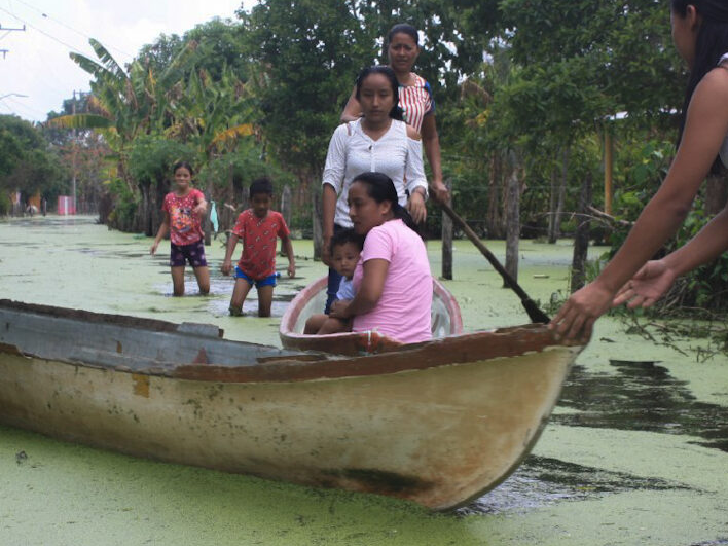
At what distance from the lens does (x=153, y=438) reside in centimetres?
322

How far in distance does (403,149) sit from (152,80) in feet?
78.2

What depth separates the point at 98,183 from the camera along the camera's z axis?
4649cm

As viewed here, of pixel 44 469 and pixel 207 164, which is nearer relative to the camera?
pixel 44 469

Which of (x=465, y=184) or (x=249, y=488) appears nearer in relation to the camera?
(x=249, y=488)

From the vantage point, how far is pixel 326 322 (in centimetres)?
403

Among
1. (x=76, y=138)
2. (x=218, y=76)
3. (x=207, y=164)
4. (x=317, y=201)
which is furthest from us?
(x=76, y=138)

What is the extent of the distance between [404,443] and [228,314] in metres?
5.25

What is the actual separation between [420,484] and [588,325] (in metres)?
0.79

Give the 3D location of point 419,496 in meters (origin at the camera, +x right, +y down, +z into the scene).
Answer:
(0.15, 0.63, 2.79)

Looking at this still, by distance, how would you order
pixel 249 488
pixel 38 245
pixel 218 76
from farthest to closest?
pixel 218 76 > pixel 38 245 > pixel 249 488

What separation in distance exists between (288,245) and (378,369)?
579cm

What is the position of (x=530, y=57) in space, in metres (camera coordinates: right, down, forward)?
(2.25, -2.93, 13.47)

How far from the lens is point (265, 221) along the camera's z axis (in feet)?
24.9

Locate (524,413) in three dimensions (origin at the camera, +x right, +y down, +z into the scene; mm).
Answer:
(397, 348, 2459)

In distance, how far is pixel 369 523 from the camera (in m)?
2.77

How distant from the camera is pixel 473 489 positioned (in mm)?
2667

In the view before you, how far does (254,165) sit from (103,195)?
53.1 feet

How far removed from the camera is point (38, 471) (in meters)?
3.25

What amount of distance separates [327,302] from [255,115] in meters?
18.3

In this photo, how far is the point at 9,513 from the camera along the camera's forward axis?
2815 mm

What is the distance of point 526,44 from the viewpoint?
13.1m

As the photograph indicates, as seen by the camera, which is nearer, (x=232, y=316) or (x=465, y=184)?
(x=232, y=316)
